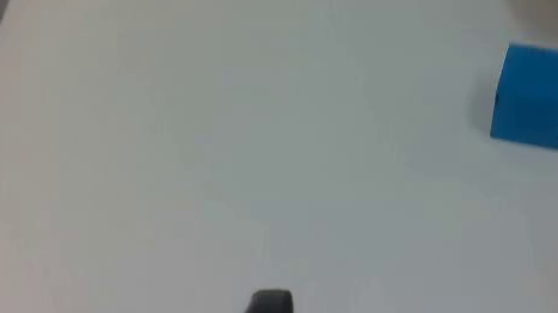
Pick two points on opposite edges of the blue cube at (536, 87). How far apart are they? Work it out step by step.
True span ≈ 6.7 cm
Opposite edges: (527, 142), (544, 48)
Apparent span = √((544 - 527)² + (142 - 48)²) = 96 px
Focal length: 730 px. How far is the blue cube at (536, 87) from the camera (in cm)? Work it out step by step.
Distance from the camera = focal length × true span / apparent span = 730 × 6.7 / 96 = 50.9 cm
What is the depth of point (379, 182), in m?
0.515
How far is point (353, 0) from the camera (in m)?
0.656
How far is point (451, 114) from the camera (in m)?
0.552
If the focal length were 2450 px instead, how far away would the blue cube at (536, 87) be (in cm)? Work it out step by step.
Distance from the camera = focal length × true span / apparent span = 2450 × 6.7 / 96 = 171.0 cm
